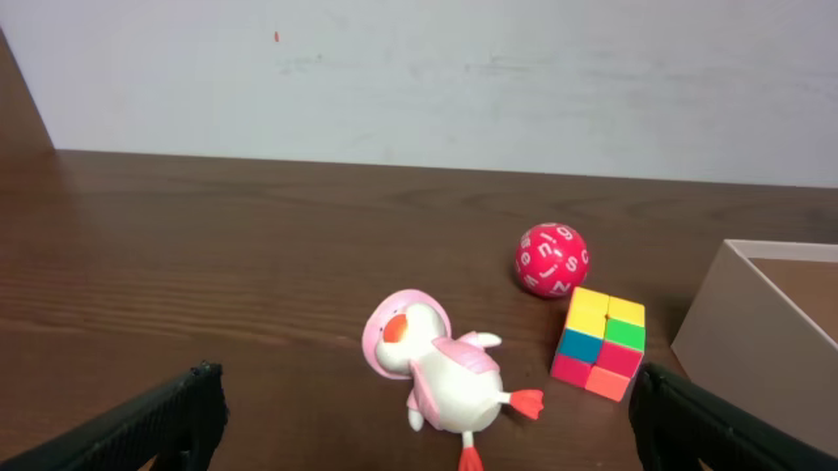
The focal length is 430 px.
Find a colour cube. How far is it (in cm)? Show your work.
Pixel: (597, 359)
Opposite edges: (588, 390), (615, 297)
Span in pixels = √((615 - 588)² + (390 - 297)²) = 97 px
Actual span ≈ 6.7 cm
Distance from the camera = focal length × actual span / span in pixels = 430 × 6.7 / 97 = 29.7 cm
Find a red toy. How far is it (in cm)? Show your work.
Pixel: (551, 257)
Opposite edges: (551, 223), (551, 296)
Span in pixels = 296 - 223 = 73 px
Actual span ≈ 6.2 cm
Distance from the camera = focal length × actual span / span in pixels = 430 × 6.2 / 73 = 36.5 cm
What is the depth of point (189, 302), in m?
0.354
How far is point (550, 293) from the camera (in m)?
0.359
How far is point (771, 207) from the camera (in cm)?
55.5
